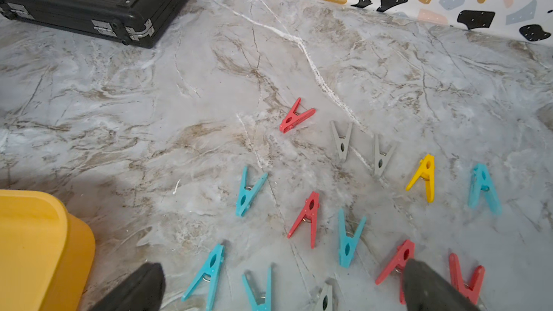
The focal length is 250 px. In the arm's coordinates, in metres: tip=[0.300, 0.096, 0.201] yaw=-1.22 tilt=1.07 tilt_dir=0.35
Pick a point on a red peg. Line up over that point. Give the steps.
Red peg: pixel (397, 264)
Going straight down, the gripper lands at: (287, 302)
Gap right in the picture ≈ 0.110 m
Gap up in the picture ≈ 0.031 m
Picture right, in the arm's axes = (cos(yaw), sin(yaw)) = (cos(-1.22), sin(-1.22)) = (0.344, -0.939)
Picture up, in the arm's axes = (-sin(yaw), cos(yaw)) = (0.939, 0.344)
Move = gap right · picture right + gap up · picture up = 0.110 · (0.344, -0.939) + 0.031 · (0.939, 0.344) = (0.067, -0.093) m
Goal = tip + move = (0.300, 0.096) + (0.067, -0.093) = (0.367, 0.003) m
Length of the move = √(0.067² + (-0.093)²) = 0.115 m
Already lined up (within 0.02 m)? 0.115 ≥ 0.02, so no
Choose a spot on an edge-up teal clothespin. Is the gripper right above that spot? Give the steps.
Edge-up teal clothespin: pixel (261, 310)
Going straight down, the gripper lands at: (287, 302)
Gap right in the picture ≈ -0.025 m
Gap up in the picture ≈ -0.006 m
Picture right, in the arm's axes = (cos(yaw), sin(yaw)) = (cos(-1.22), sin(-1.22)) = (0.344, -0.939)
Picture up, in the arm's axes = (-sin(yaw), cos(yaw)) = (0.939, 0.344)
Move = gap right · picture right + gap up · picture up = -0.025 · (0.344, -0.939) + (-0.006) · (0.939, 0.344) = (-0.014, 0.021) m
Goal = tip + move = (0.300, 0.096) + (-0.014, 0.021) = (0.286, 0.117) m
Length of the move = √((-0.014)² + 0.021²) = 0.025 m
Lined up (within 0.02 m)? 0.025 ≥ 0.02, so no
